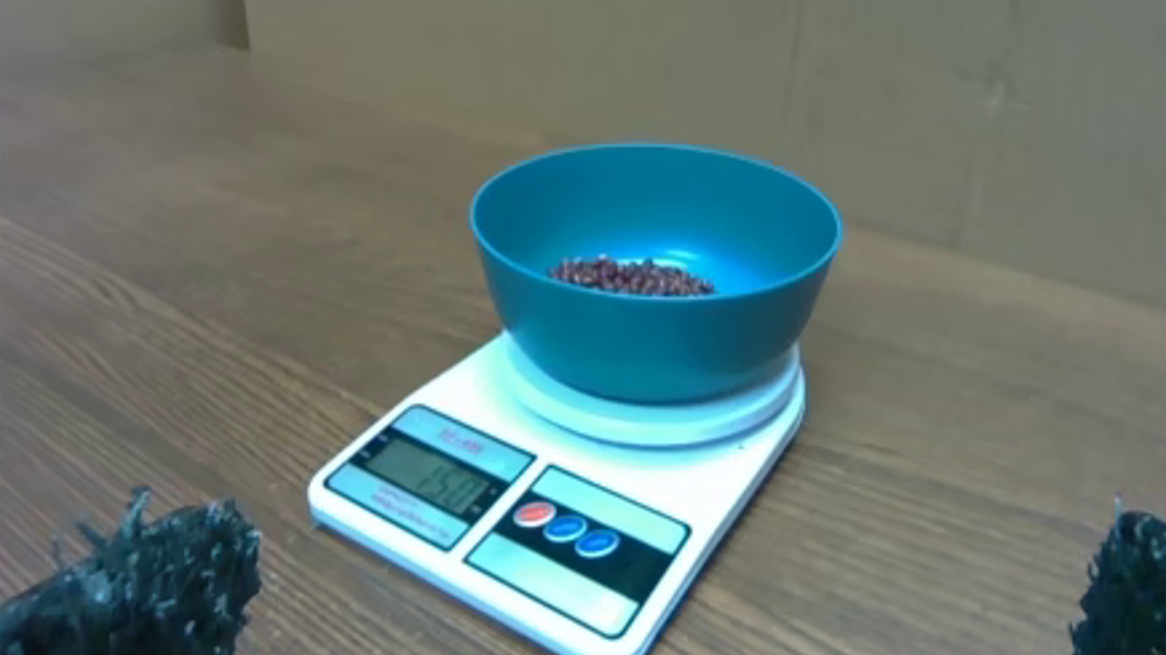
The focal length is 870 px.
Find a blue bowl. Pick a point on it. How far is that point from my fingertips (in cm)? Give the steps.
Where the fingertips would meet: at (678, 555), depth ~ 9.5 cm
Blue bowl: at (696, 209), depth ~ 47.3 cm
Forward = object depth - fingertip depth = 47.3 - 9.5 = 37.8 cm
Right of the fingertips ~ 0.9 cm
Down from the fingertips ~ -4.9 cm
Total distance = sqrt(forward**2 + right**2 + down**2) = sqrt(37.8**2 + 0.9**2 + (-4.9)**2) = 38.1 cm
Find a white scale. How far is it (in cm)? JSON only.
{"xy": [546, 495], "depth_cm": 34.2}
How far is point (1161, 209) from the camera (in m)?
0.557
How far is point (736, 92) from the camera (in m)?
0.686
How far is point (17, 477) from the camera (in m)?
0.357
